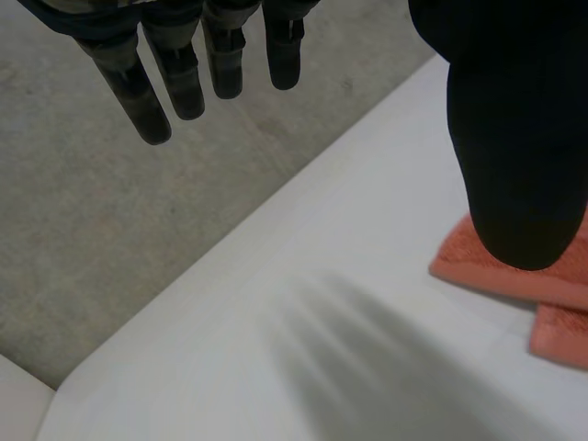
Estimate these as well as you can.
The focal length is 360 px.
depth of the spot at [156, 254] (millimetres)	657
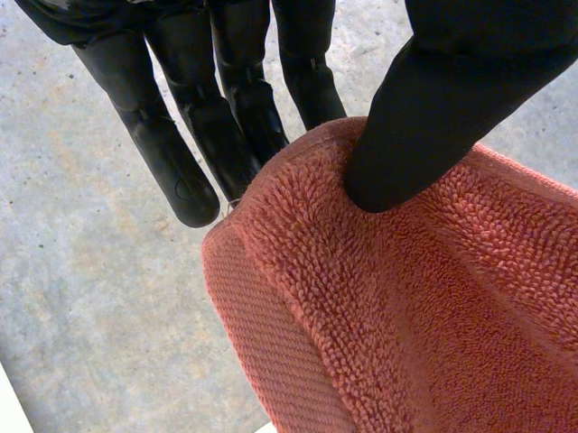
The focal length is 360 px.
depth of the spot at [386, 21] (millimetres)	827
